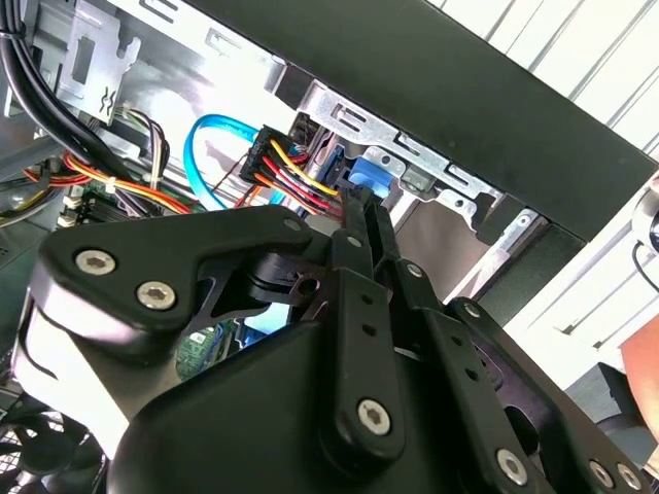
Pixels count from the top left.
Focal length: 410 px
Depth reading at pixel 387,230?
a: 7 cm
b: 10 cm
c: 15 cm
c
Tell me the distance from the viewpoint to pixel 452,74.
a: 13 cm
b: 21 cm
a
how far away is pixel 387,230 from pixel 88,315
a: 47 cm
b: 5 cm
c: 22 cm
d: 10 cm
d
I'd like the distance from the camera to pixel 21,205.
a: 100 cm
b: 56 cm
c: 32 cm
c
